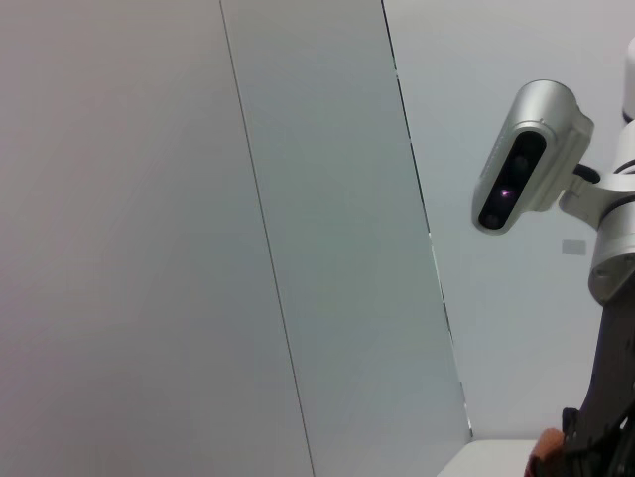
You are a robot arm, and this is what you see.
**Question:** The point at (x=398, y=408) closer than the point at (x=220, y=23)?
**Answer:** nope

**Question:** How far does the point at (x=279, y=292) lie from the point of view of this shot (centimetres)?
**Answer:** 63.4

**Question:** The point at (x=570, y=384) — depth (centimetres)?
**Answer:** 88.0

